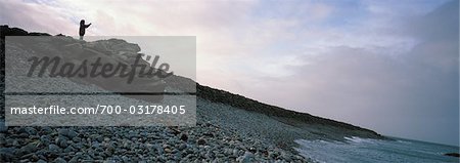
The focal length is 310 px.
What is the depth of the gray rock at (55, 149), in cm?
690.2
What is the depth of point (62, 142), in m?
7.34
